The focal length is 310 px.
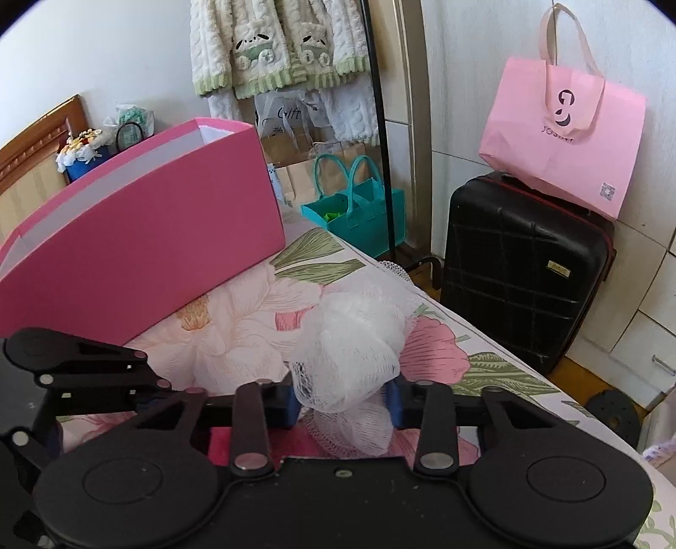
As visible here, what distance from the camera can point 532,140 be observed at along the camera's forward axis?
46.0 cm

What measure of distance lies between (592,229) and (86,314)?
719mm

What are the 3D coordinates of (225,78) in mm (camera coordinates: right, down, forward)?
(-323, -613, 672)

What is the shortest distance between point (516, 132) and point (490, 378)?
55.3 cm

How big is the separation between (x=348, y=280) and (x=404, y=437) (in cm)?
12.3

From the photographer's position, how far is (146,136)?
1.04 meters

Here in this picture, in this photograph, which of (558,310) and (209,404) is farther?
(558,310)

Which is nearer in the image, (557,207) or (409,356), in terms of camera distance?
(409,356)

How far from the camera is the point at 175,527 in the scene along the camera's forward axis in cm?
3.5

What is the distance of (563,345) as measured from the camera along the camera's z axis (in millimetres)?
550

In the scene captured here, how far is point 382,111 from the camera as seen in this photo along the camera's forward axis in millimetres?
609

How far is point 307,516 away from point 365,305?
3.67 inches

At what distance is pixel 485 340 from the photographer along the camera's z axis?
6.90 inches

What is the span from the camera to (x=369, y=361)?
0.11 meters

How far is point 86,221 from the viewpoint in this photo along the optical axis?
148mm

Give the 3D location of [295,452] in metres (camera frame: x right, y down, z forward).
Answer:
(-0.022, 0.072, 0.135)

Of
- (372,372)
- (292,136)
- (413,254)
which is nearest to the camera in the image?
(372,372)

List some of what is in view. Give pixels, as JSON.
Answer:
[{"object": "white mesh bath pouf", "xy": [355, 351]}]
